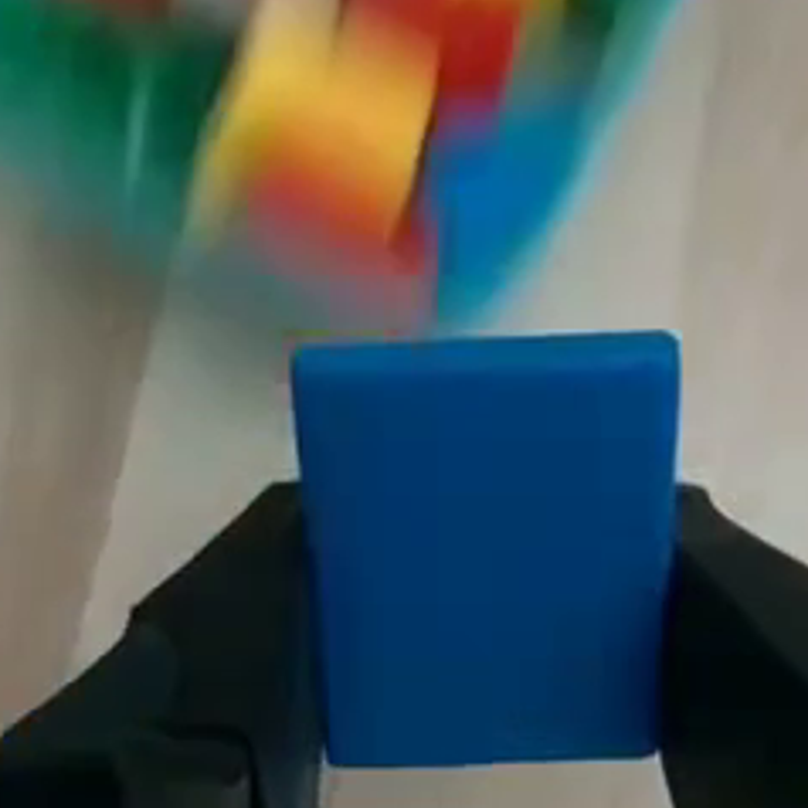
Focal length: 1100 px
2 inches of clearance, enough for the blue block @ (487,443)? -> Yes.
